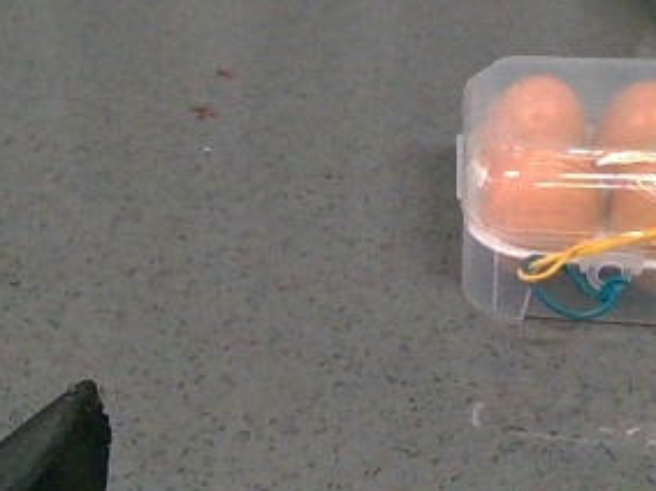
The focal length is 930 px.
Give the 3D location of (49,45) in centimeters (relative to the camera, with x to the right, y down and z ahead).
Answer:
(-15.8, -11.5, 53.9)

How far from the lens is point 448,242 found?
374mm

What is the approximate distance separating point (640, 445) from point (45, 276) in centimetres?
22.0

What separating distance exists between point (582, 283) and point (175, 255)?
0.512 feet

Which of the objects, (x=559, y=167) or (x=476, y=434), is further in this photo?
(x=559, y=167)

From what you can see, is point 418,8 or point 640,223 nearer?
point 640,223

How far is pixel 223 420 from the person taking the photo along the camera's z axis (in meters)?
0.292

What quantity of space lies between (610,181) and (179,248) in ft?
0.551

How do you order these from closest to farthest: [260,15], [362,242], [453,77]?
[362,242] < [453,77] < [260,15]

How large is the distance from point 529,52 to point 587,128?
0.214m

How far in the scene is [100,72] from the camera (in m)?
0.509

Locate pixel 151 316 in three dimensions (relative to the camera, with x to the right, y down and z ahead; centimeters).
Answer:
(-6.2, 2.5, 33.5)

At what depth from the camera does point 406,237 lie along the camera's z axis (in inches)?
14.83

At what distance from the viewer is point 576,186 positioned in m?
0.303

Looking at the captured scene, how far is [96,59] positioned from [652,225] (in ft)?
1.111

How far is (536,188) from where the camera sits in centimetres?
30.7

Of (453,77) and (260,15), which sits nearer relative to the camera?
(453,77)

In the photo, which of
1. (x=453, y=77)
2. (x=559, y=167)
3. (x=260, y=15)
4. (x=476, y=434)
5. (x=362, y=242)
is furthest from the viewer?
(x=260, y=15)

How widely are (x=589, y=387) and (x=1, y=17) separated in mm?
437

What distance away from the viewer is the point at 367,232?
0.380m

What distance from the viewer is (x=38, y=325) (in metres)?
0.330

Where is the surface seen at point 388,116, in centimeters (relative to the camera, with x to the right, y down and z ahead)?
(3.1, -6.5, 46.8)

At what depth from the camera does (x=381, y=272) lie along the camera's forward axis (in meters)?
0.357
